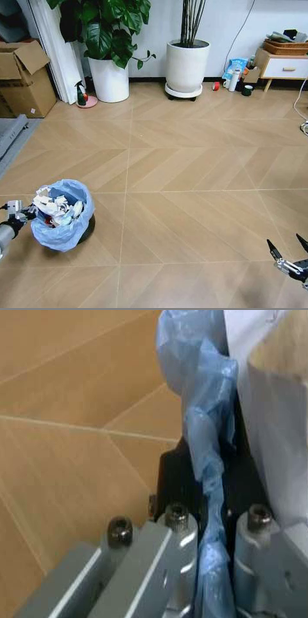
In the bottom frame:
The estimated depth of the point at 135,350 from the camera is 20.0 in.
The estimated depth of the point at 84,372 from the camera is 18.4 in.
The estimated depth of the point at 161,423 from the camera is 17.3 in.
